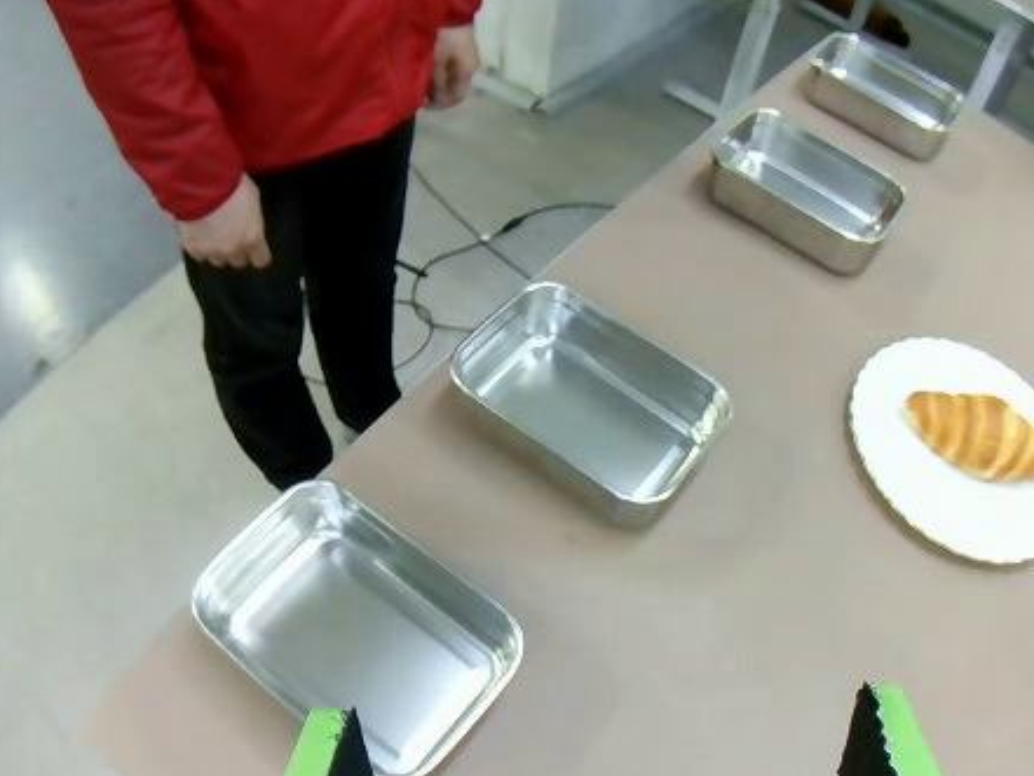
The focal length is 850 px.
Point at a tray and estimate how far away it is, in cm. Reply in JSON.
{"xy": [324, 601], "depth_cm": 54.6}
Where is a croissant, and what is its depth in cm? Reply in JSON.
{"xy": [971, 430], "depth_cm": 63.8}
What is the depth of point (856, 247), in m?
0.72
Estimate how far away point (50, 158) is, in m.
2.03
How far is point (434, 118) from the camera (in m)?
2.19
